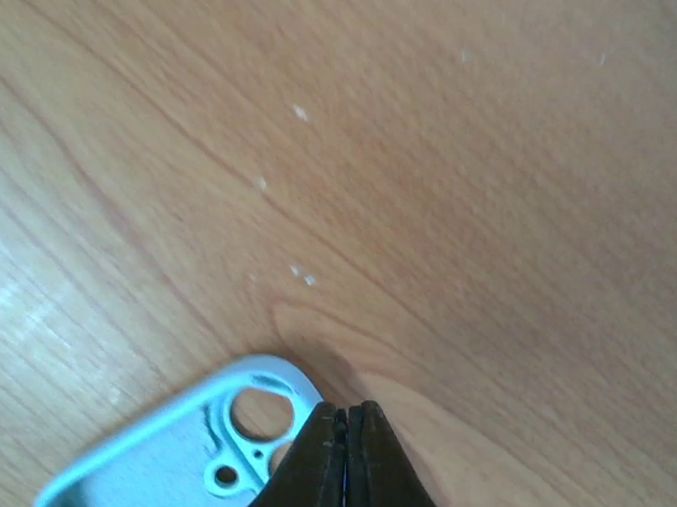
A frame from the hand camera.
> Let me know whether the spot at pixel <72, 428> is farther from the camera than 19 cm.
no
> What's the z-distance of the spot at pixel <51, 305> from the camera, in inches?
approx. 4.6 in
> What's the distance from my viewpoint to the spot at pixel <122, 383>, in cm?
approx. 12.1 cm
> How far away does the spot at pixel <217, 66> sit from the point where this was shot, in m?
approx. 0.108 m
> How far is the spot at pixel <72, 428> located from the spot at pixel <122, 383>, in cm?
approx. 1.8 cm
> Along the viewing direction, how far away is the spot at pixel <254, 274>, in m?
approx. 0.117 m
